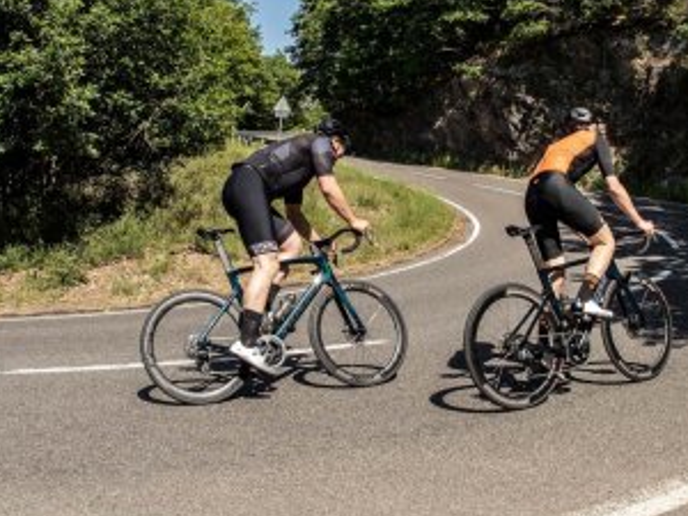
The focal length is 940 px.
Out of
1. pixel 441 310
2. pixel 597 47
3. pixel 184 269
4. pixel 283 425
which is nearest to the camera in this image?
pixel 283 425

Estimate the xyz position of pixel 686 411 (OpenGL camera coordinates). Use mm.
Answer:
(2356, -1054, -6271)

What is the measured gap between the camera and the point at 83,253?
48.8 feet

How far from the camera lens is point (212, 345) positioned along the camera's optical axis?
674 centimetres

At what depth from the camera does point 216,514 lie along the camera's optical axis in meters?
4.68

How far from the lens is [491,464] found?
17.4 feet

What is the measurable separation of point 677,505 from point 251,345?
122 inches

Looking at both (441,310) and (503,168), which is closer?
(441,310)

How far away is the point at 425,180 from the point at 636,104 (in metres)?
7.78

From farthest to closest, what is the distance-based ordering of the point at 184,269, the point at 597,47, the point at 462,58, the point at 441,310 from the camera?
1. the point at 462,58
2. the point at 597,47
3. the point at 184,269
4. the point at 441,310

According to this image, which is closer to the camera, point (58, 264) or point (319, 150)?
point (319, 150)

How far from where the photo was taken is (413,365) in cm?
765

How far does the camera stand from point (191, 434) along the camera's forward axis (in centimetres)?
597

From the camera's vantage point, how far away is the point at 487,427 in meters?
5.96

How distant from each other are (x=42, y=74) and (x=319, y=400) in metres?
9.65

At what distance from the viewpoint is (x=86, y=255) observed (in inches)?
583

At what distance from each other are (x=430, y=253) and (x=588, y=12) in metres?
20.0

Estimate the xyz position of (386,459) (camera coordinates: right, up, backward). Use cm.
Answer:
(25, -116, -539)

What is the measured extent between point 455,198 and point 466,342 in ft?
66.4

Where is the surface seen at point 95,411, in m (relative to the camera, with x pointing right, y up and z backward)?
(-1.70, -1.06, -6.60)

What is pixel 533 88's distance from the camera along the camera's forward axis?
36455 mm

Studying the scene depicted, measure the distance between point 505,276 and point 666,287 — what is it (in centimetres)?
242

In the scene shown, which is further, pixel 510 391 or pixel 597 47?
pixel 597 47
